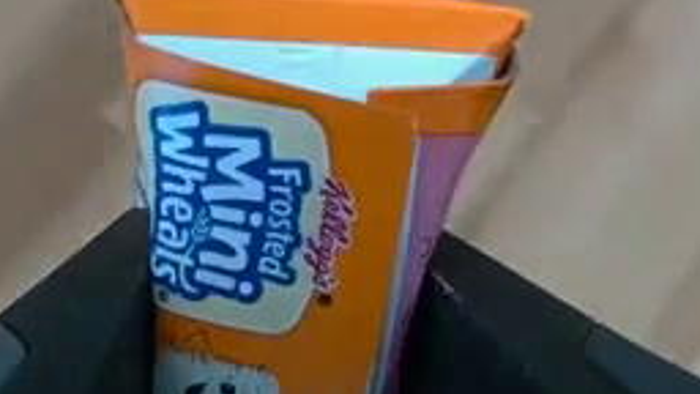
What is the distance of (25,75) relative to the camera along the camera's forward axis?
31.3 centimetres

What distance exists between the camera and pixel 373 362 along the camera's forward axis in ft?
0.297

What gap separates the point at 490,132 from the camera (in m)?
0.380

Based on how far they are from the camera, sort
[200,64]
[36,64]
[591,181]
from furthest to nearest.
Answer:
[591,181]
[36,64]
[200,64]

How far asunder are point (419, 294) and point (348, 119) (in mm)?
19

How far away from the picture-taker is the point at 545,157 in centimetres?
38.8

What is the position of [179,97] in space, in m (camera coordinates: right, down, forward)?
(-0.016, -0.009, 0.082)

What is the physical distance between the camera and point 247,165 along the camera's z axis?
8.4 centimetres

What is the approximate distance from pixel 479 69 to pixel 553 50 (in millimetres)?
320

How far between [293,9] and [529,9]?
1.051ft

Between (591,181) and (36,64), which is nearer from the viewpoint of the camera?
(36,64)

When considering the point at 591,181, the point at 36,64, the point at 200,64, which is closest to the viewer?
the point at 200,64

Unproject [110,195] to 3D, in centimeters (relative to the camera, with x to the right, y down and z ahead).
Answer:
(-9.0, 0.0, 32.5)

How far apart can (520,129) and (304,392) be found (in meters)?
0.306

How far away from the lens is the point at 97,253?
8.9 centimetres

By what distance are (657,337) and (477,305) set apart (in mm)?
348

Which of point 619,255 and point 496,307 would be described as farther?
point 619,255

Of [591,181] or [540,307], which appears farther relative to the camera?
[591,181]

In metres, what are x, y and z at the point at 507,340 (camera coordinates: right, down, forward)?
(0.012, 0.011, 0.076)

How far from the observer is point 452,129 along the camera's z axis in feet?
0.274

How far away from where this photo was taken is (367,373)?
0.091 m

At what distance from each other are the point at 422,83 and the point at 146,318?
34 mm

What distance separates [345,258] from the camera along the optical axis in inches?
3.40
